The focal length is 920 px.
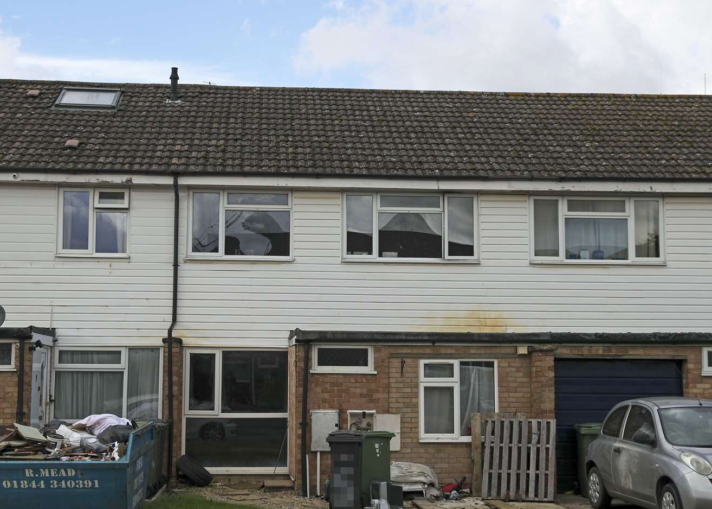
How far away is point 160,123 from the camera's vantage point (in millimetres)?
17235

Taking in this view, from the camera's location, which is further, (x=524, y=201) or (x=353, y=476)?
(x=524, y=201)

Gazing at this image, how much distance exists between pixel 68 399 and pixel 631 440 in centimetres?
888

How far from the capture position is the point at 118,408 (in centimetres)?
1504

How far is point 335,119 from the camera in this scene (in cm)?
1794

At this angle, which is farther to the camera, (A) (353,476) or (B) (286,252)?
(B) (286,252)

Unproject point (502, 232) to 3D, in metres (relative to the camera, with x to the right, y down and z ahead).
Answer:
(2.54, -0.38, 15.93)

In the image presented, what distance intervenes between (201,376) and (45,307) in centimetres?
281

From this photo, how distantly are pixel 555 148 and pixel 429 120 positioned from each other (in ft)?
8.55

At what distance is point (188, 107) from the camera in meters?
18.2

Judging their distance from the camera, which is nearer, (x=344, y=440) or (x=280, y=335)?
(x=344, y=440)

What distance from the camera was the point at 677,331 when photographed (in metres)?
15.7

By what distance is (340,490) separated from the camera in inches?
466

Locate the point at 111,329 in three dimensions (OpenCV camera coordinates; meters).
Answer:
(-4.05, 1.24, 15.15)

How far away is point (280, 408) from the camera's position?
599 inches

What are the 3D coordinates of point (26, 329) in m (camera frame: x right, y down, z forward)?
(-4.98, 1.13, 13.83)

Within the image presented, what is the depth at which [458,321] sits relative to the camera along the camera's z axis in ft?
51.1

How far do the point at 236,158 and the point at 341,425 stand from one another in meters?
5.05

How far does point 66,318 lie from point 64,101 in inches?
195

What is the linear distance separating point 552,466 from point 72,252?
845 cm

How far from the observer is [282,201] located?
15.8 metres
